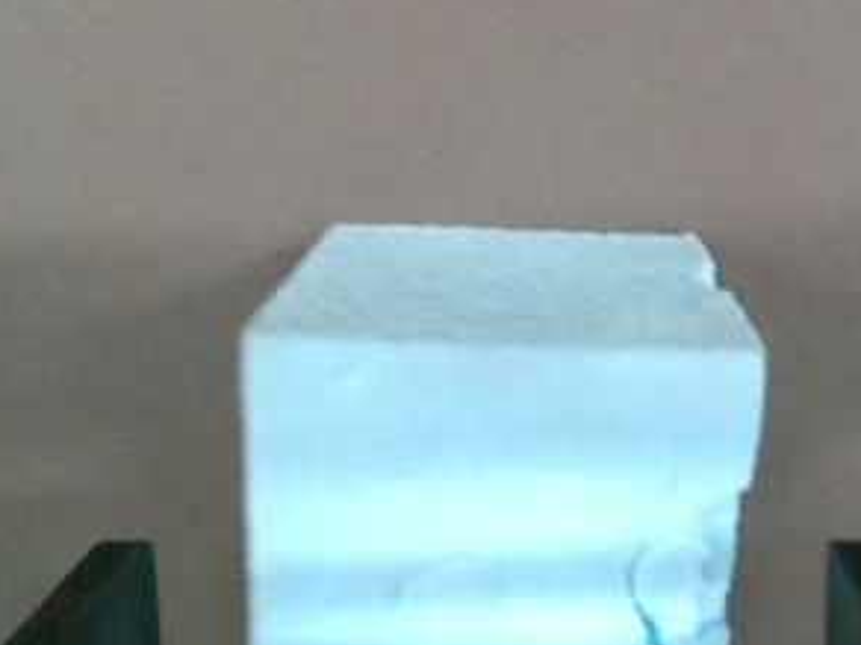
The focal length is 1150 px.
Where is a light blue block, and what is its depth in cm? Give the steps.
Position in the image: (499, 425)
Endpoints: (250, 529), (733, 542)
Size in the image = √((733 - 250)² + (542 - 529)²) = 483 px
Physical size ≈ 5.5 cm
Distance from the camera = focal length × physical size / size in the image = 1150 × 5.5 / 483 = 13.1 cm
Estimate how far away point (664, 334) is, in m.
0.133
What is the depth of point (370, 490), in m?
0.128
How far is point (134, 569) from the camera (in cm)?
14.3
